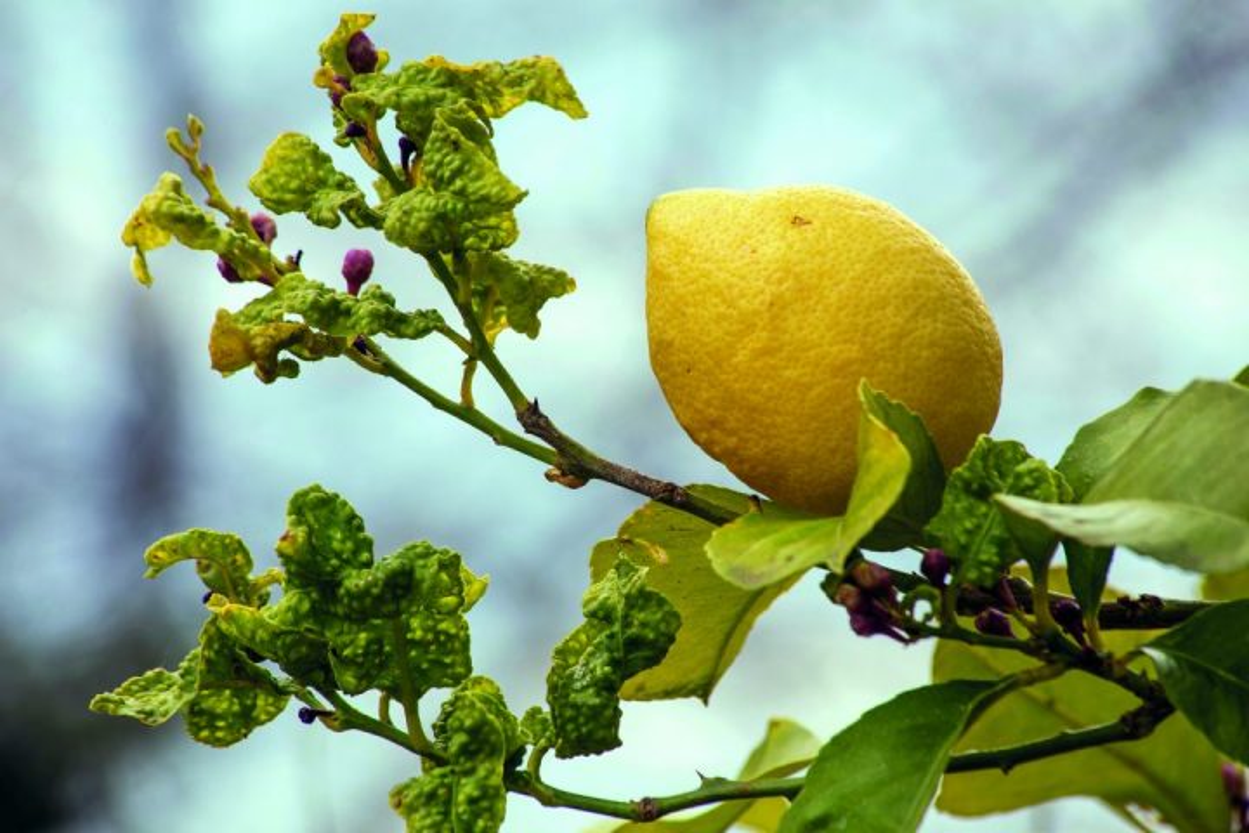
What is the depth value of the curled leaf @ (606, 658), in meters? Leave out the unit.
0.489
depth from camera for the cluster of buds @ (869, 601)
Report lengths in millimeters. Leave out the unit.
477
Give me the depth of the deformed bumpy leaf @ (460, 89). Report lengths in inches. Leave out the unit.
20.3
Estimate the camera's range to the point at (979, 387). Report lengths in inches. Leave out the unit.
20.6
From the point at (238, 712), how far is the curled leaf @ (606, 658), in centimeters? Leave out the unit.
8.2
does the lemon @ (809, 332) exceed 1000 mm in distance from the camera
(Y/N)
N
